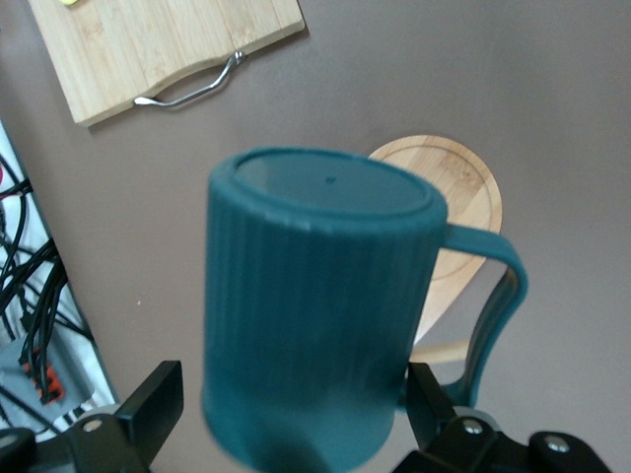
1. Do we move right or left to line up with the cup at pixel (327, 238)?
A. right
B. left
A
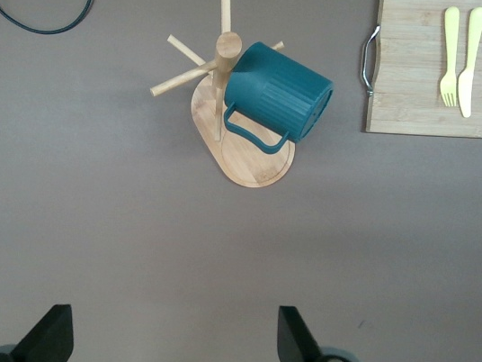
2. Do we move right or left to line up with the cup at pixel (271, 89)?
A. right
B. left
A
